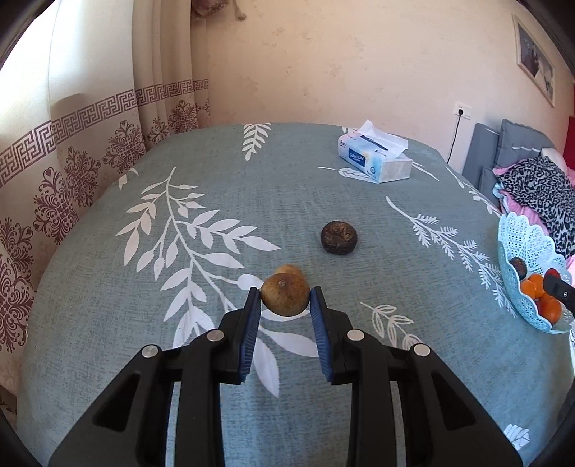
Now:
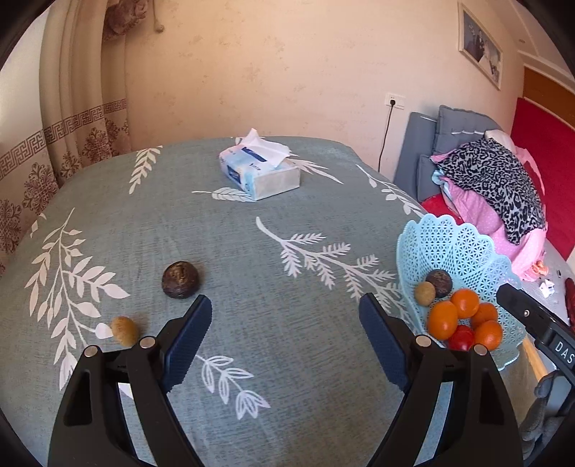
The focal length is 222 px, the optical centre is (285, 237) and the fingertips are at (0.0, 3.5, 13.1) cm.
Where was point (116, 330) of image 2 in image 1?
[291, 277]
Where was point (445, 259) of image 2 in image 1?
[520, 252]
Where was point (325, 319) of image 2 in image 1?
[453, 281]
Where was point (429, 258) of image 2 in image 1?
[510, 249]
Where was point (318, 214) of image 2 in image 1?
[431, 202]
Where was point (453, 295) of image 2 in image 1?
[530, 278]
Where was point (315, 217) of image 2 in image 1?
[429, 204]
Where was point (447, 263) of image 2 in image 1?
[521, 256]
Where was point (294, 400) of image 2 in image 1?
[443, 342]
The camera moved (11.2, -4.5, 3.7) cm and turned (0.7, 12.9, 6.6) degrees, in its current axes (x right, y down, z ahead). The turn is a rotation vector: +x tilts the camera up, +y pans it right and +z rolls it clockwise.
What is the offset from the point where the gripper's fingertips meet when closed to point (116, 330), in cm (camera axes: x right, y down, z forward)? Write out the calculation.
In image 1: (291, 277)
Lens distortion: too large to triangulate
Depth by eye ≈ 14.0 cm
Right of the camera ≈ -14.9 cm
Down from the camera ≈ 8.3 cm
Offset = (right, down, depth) - fingertips = (-14.9, 8.3, 14.0) - (0.0, 3.5, 13.1) = (-14.9, 4.8, 0.9) cm
Between the fingers? no
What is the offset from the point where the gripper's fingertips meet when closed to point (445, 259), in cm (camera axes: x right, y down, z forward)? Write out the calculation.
In image 1: (520, 252)
Lens distortion: too large to triangulate
Depth by eye ≈ 25.1 cm
Right of the camera ≈ 22.5 cm
Down from the camera ≈ 3.1 cm
Offset = (right, down, depth) - fingertips = (22.5, 3.1, 25.1) - (0.0, 3.5, 13.1) = (22.5, -0.4, 12.0) cm
Between the fingers? no
